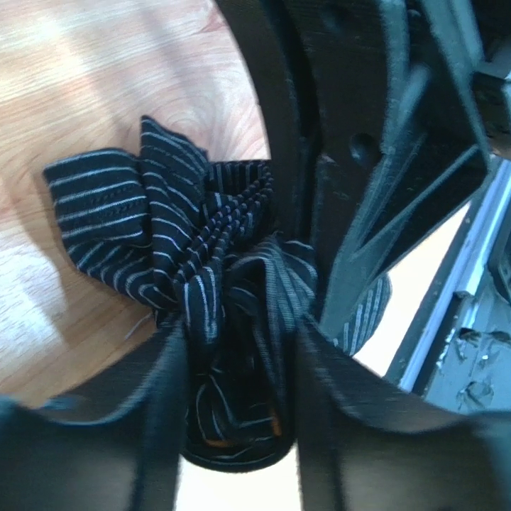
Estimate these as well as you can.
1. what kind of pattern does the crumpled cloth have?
it has thin, light stripes on a dark background.
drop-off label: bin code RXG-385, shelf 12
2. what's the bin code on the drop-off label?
RXG-385
3. How far would my fingertips travel in a straight line to get to the fabric at x=134, y=213?
The fingertips are 47 mm from the fabric at x=134, y=213.
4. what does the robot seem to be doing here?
it looks like it's handling or gripping a piece of striped cloth on a table.
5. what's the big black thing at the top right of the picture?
part of a black robot arm or gripper
